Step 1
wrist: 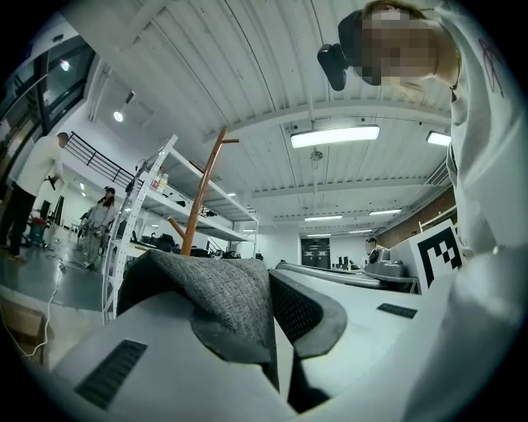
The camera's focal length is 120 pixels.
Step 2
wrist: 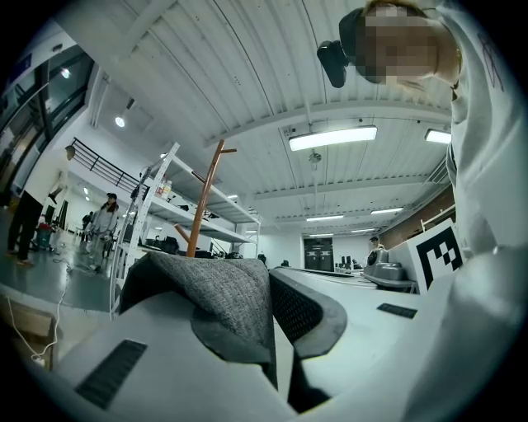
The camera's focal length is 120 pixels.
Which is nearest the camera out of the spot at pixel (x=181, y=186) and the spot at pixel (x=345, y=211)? spot at pixel (x=181, y=186)
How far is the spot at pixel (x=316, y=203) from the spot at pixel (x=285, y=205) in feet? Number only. 2.7
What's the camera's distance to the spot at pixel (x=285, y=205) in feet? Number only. 11.2
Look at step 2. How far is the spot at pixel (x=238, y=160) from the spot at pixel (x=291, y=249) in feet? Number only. 10.8
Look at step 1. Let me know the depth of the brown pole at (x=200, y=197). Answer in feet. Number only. 1.3
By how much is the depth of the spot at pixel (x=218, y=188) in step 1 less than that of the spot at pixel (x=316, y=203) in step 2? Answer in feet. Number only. 5.9
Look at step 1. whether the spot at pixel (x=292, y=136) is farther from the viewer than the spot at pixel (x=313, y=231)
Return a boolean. false
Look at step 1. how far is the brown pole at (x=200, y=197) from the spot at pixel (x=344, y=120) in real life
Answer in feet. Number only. 5.8
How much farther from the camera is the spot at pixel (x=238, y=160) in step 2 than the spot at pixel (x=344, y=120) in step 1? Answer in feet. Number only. 2.8
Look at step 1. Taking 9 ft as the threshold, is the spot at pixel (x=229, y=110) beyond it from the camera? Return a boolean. false
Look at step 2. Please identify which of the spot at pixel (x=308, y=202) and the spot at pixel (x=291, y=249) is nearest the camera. spot at pixel (x=308, y=202)
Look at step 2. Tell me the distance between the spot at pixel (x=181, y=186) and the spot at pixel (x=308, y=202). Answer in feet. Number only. 9.5
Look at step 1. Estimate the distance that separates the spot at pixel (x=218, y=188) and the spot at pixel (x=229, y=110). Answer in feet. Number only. 3.2
